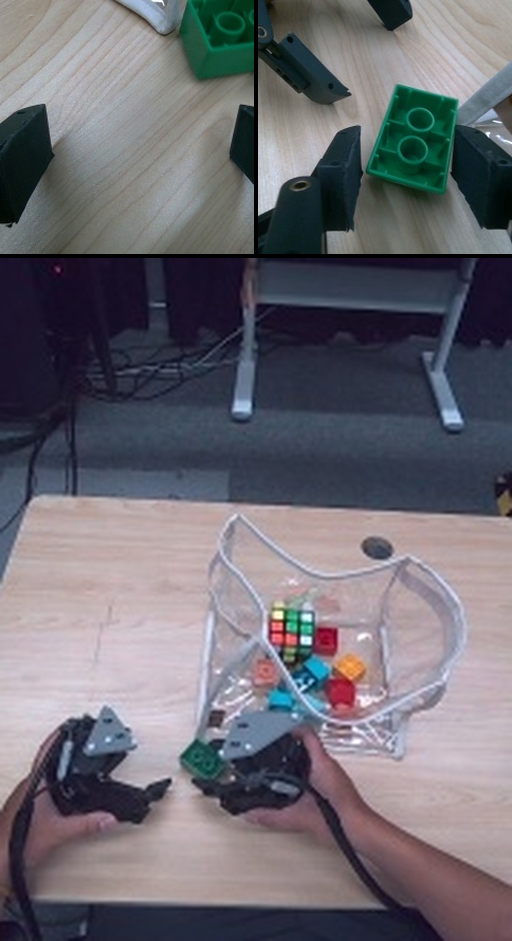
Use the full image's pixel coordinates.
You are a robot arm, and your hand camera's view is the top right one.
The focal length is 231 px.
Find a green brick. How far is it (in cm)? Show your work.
Location: (412, 140)
Edges: (380, 129), (451, 148)
Size in the image = √((451 − 380)² + (148 − 129)²) = 73 px
True size ≈ 2.8 cm
Depth = focal length × true size / size in the image = 231 × 2.8 / 73 = 8.9 cm
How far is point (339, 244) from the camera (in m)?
0.098
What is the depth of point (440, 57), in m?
0.161
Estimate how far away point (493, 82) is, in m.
0.099
